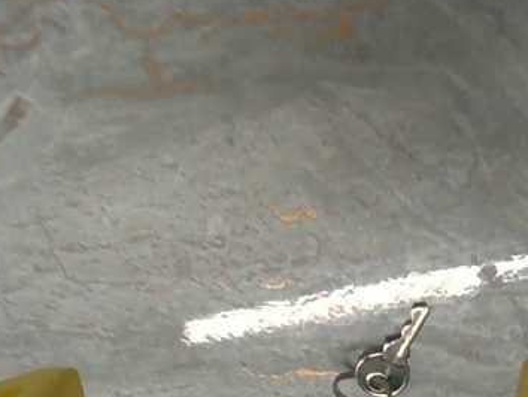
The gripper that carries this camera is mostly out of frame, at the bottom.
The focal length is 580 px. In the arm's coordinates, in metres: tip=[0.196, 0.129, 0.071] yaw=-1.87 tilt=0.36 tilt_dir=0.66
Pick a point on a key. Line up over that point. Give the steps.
Key: at (397, 349)
Spot straight below the gripper: (368, 253)
Gap right in the image ≈ 0.008 m
Gap up in the image ≈ -0.027 m
Image right, in the arm's axes = (cos(yaw), sin(yaw)) = (cos(-1.87), sin(-1.87)) = (-0.295, -0.956)
Image up, in the arm's axes = (-sin(yaw), cos(yaw)) = (0.956, -0.295)
Move = gap right * image right + gap up * image up = 0.008 * (-0.295, -0.956) + (-0.027) * (0.956, -0.295) = (-0.028, 0.000) m
Goal = tip + move = (0.196, 0.129) + (-0.028, 0.000) = (0.168, 0.129) m
Length of the move = sqrt((-0.028)^2 + 0.000^2) = 0.028 m
Lined up already (within 0.02 m)? 0.028 >= 0.02, so no
